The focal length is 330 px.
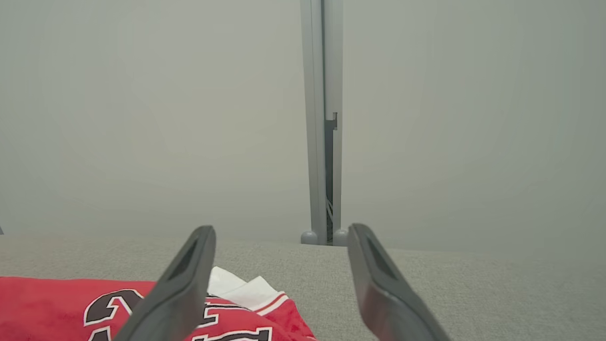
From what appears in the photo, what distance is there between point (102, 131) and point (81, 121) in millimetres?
59

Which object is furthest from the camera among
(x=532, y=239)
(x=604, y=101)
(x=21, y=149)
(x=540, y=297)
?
(x=21, y=149)

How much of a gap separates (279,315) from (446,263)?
0.230 m

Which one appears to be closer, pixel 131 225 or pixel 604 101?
pixel 604 101

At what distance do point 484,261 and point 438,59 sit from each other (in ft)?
1.182

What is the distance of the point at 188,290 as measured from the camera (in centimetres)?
8.1

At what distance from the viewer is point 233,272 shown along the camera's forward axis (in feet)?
1.264

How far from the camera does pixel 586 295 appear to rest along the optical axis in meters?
0.352

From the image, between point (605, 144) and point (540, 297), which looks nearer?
point (540, 297)

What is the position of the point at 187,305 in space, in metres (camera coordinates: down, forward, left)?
(0.034, 0.080, 0.029)

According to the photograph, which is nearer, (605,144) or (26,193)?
(605,144)

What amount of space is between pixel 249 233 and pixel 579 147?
0.669m

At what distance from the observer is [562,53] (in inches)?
22.72

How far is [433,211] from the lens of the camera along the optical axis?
0.708 meters

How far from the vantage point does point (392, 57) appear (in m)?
0.619

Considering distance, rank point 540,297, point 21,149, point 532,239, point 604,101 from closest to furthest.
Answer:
point 540,297 → point 604,101 → point 532,239 → point 21,149

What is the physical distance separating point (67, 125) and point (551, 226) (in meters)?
1.074

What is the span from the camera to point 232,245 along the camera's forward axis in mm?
468

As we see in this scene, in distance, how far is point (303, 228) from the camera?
758 millimetres

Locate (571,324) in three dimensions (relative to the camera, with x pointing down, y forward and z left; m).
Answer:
(0.138, 0.306, -0.240)

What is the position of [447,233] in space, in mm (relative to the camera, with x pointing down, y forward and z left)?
(134, 721, -301)

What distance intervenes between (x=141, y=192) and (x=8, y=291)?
512mm

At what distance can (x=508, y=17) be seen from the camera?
1.874ft
